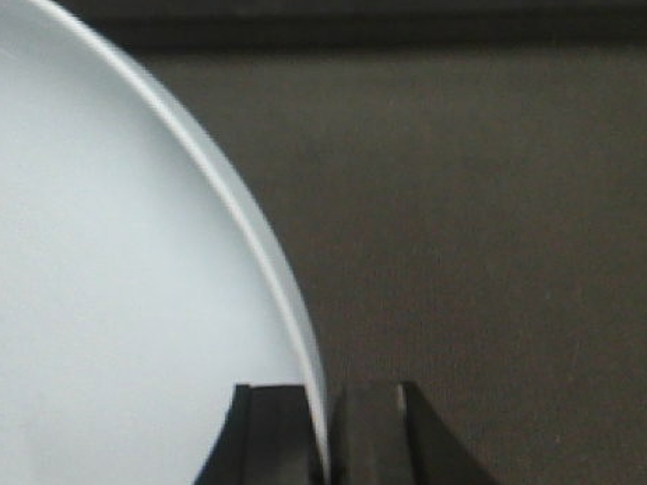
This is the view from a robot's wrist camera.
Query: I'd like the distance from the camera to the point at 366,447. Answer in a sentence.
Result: The depth of the point at 366,447 is 0.095 metres.
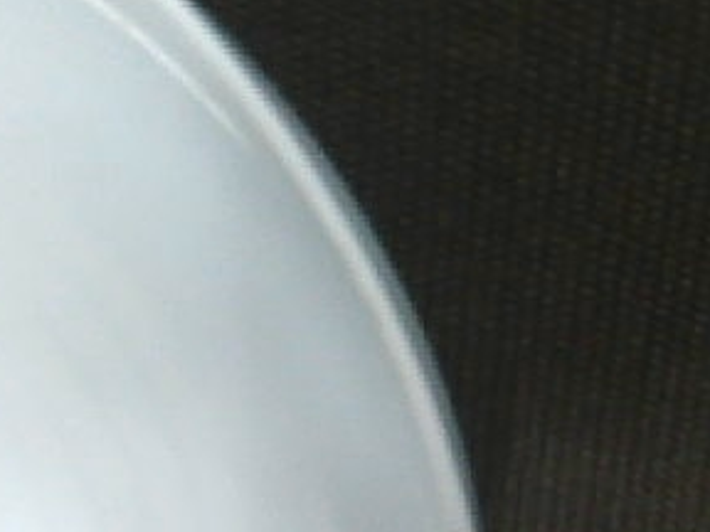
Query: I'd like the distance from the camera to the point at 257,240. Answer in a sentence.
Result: The depth of the point at 257,240 is 0.136 metres.
